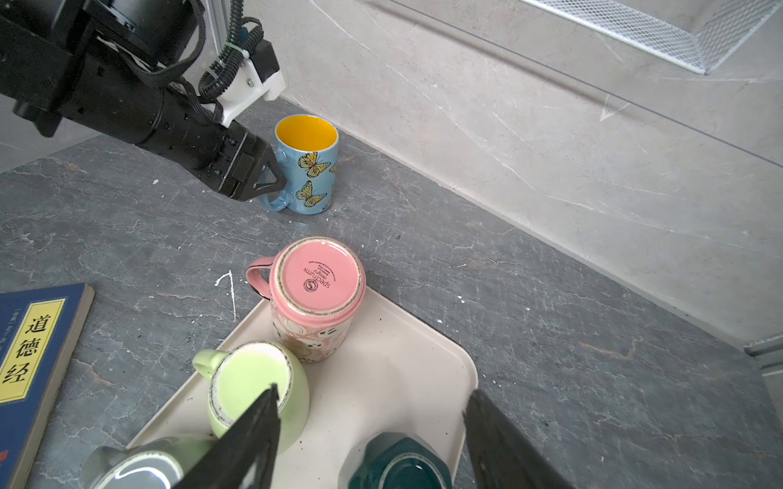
Distance from the end of the fingers to the light green mug @ column 259, row 364, please. Measure in m.
Answer: Approx. 0.148 m.
State whether the pink mug @ column 314, row 289 appears left or right of the gripper.
Answer: Left.
Looking down the gripper's axis, how far ahead of the tips is the pink mug @ column 314, row 289? Measure in m.
Answer: Approx. 0.134 m.
Before grasping the blue butterfly mug @ column 306, row 153, what lateral and vertical alignment move is needed? Measure in m.
Answer: Left 0.093 m / up 0.029 m.
Report the depth value at the blue butterfly mug @ column 306, row 153. Measure in m.
Answer: Approx. 0.349 m.
how far is the tray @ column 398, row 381 off the gripper centerline, left or right? Measure in m.
Answer: Right 0.023 m.
